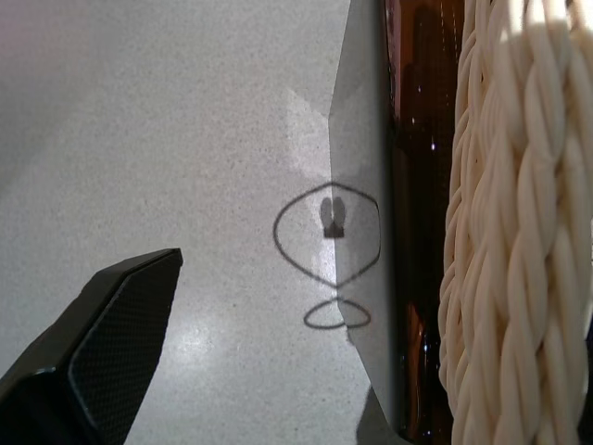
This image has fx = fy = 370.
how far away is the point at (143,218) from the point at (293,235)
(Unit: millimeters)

255 mm

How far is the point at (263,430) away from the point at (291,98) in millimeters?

507 mm

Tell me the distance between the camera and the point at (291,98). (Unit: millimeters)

544 mm

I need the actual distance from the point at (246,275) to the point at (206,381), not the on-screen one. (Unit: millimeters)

184 mm

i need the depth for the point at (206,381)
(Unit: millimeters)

577 mm

